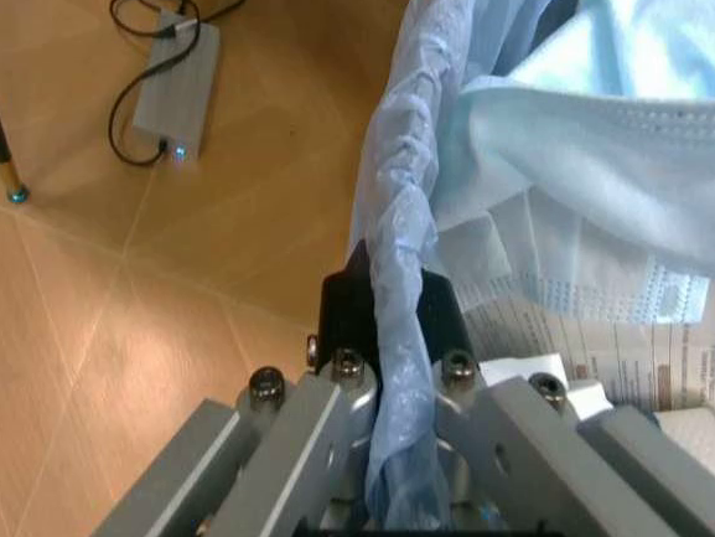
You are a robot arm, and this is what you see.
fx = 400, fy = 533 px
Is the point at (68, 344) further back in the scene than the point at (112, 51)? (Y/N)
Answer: N.
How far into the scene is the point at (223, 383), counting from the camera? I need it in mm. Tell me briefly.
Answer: About 766 millimeters.
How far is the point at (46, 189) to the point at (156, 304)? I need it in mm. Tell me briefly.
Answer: Roughly 274 millimeters in a straight line.
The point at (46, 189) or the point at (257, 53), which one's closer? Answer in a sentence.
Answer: Pretty sure it's the point at (46, 189).
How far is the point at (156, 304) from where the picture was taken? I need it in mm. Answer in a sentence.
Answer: It's 770 millimeters away.
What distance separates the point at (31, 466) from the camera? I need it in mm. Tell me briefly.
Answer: Approximately 645 millimeters.
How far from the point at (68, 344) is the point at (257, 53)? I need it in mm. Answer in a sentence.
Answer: My estimate is 641 millimeters.
